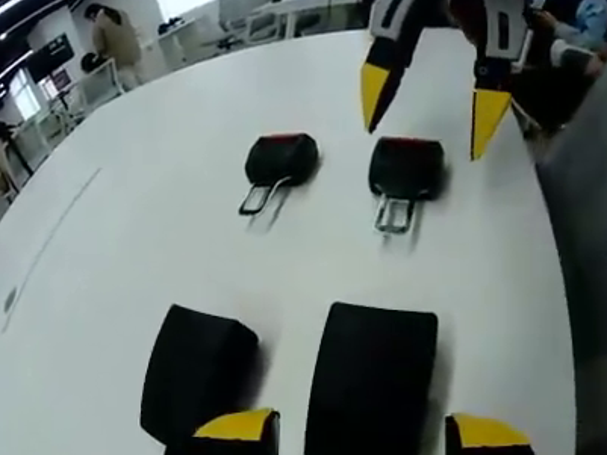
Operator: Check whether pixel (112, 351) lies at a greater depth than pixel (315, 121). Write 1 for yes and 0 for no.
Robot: 0
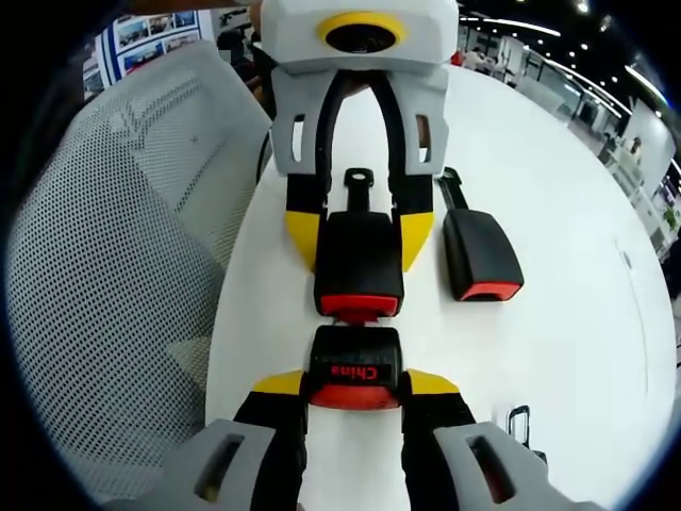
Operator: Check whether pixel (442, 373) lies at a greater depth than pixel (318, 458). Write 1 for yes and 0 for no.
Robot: 1
